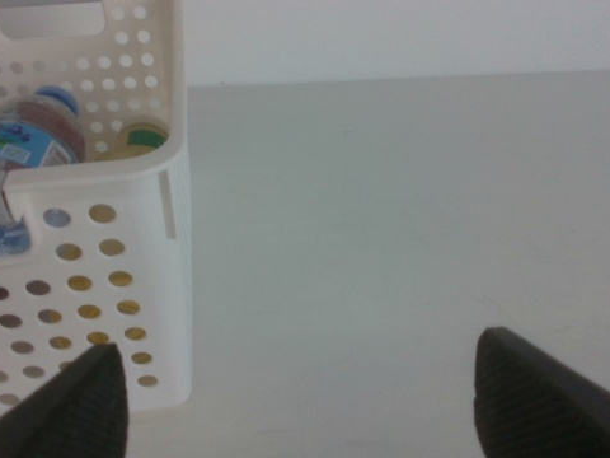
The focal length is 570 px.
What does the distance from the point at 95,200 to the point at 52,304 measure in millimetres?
56

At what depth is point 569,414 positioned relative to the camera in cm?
8.4

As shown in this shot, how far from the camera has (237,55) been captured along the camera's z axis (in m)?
0.595

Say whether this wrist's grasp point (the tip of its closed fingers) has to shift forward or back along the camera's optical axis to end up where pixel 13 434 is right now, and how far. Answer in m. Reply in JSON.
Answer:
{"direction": "back", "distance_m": 0.038}

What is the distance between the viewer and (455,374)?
0.969 ft

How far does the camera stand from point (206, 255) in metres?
0.378

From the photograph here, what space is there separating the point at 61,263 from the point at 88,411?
0.404ft

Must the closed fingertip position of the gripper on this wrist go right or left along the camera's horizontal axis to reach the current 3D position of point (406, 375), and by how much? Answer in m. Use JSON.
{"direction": "right", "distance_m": 0.050}

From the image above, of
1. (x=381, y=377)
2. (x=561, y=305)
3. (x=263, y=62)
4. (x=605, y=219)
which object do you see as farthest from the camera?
(x=263, y=62)

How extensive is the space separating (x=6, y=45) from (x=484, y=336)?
41.1cm

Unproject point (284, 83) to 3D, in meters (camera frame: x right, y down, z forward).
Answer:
(-0.023, -0.157, 0.619)

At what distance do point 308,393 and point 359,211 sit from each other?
166 mm

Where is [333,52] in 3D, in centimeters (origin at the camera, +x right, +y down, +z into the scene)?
(3.0, -18.3, 60.0)

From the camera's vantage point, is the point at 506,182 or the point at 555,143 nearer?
the point at 506,182

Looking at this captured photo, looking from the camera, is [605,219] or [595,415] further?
[605,219]

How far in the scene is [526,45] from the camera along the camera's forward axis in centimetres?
60.5

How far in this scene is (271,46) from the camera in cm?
59.1

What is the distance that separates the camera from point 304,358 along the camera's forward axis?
305mm

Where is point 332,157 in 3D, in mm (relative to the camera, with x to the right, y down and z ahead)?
(23, -61, 486)

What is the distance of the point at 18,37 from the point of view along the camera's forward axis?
41.6 cm

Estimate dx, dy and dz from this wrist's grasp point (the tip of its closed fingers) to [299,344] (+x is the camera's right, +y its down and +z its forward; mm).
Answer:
(-4, 33, 194)

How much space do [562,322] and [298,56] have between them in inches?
15.34

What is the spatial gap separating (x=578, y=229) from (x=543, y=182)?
62 mm

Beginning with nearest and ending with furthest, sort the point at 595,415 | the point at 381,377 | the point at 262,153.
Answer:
the point at 595,415 < the point at 381,377 < the point at 262,153

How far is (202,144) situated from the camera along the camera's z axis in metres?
0.506

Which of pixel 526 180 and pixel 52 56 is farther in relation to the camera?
pixel 526 180

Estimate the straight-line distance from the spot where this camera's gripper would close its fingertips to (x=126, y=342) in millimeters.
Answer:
147
